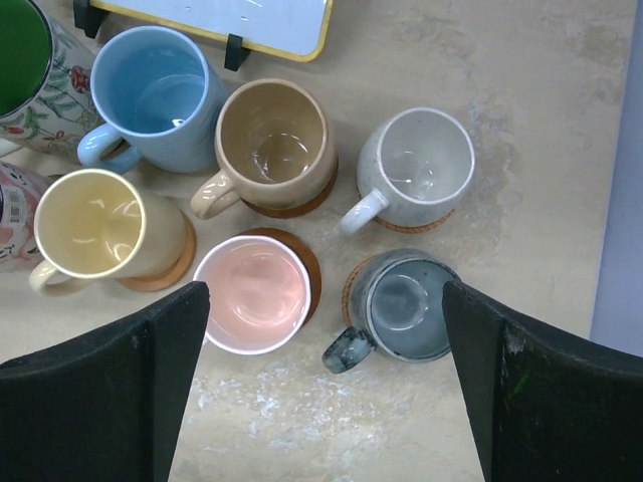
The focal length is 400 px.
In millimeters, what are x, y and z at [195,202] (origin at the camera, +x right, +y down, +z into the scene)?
(-105, -35, 312)

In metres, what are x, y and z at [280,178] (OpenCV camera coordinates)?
(-0.046, -0.066, 0.385)

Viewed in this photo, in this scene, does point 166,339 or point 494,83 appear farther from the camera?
point 494,83

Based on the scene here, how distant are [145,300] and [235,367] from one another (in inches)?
4.29

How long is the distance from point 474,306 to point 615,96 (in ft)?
1.42

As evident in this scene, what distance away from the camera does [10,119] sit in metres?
0.28

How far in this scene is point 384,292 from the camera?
374 millimetres

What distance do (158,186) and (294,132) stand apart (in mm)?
148

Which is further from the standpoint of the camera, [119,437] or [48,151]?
[48,151]

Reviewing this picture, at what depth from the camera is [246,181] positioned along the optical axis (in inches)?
11.64

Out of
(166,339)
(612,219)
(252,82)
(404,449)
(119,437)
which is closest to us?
(119,437)

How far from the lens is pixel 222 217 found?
390 millimetres

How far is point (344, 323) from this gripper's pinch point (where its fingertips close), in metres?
0.24

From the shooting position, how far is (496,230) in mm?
399

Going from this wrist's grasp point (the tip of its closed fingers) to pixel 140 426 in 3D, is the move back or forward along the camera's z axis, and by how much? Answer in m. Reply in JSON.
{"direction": "back", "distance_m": 0.054}

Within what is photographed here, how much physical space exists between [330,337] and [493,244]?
190mm

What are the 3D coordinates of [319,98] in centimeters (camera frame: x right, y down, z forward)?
(-0.8, -15.0, 40.1)

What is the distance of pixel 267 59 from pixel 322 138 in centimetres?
14.4

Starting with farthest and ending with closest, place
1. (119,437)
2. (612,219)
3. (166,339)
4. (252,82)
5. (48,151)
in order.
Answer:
(612,219) > (48,151) > (252,82) > (166,339) > (119,437)

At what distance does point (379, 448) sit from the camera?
0.38 metres

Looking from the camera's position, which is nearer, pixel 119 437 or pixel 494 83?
pixel 119 437

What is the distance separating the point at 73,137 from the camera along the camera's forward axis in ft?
1.08

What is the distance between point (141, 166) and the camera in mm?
390

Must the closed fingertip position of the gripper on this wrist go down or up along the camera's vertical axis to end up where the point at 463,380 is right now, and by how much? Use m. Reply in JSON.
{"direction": "down", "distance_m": 0.028}

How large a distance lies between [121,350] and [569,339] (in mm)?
101

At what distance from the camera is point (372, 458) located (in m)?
0.38

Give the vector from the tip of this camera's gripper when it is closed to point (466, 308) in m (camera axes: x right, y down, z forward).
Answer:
(0.045, 0.004, -0.024)
